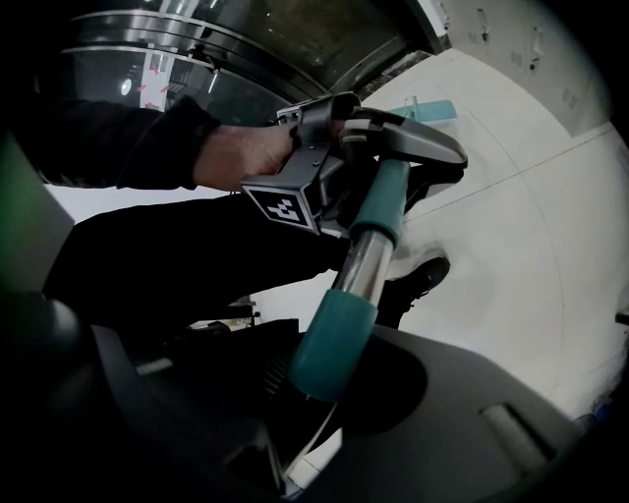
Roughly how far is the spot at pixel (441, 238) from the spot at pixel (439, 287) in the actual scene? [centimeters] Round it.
Roughly 17 cm.
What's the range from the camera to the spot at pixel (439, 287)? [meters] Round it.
Close to 0.42 m.
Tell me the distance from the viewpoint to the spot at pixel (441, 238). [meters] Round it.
0.43 m.
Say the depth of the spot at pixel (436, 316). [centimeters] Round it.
Roughly 41 cm from the viewpoint.
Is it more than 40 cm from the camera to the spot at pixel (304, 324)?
yep
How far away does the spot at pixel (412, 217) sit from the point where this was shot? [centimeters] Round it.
It's roughly 52 cm from the lens.
